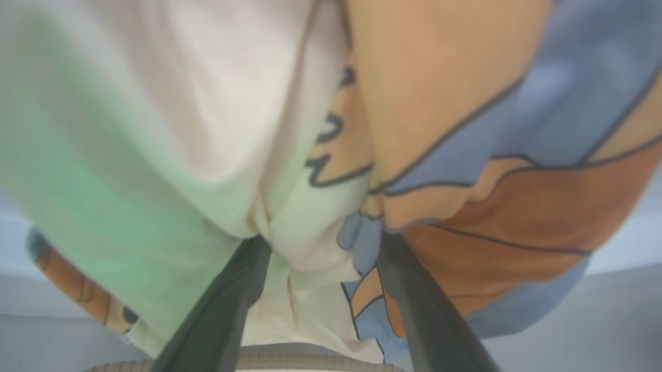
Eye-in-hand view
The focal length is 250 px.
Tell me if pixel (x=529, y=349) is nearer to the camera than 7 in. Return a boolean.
false
